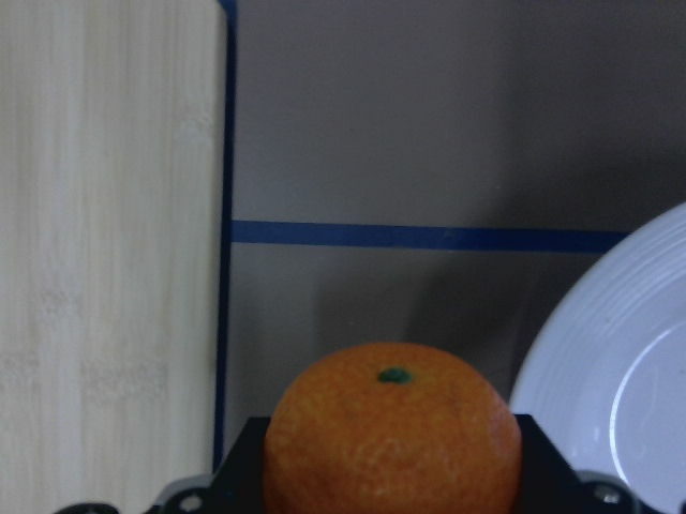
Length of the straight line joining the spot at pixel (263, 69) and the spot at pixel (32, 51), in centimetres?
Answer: 9.4 centimetres.
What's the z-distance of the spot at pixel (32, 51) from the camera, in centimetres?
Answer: 20.1 centimetres.
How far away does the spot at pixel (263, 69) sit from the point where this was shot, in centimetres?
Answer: 20.8 centimetres.
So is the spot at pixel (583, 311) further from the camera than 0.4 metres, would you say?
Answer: No.
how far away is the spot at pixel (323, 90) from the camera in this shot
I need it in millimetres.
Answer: 209 millimetres.
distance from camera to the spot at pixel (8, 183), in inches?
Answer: 8.2 inches.
